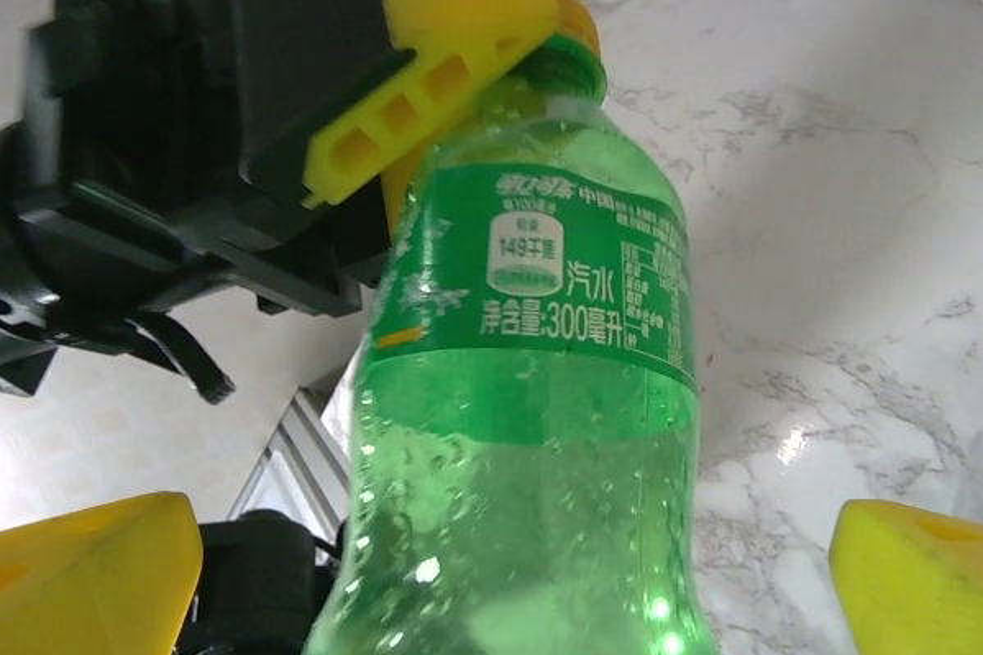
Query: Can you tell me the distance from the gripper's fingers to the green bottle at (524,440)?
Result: About 1.8 centimeters straight-line.
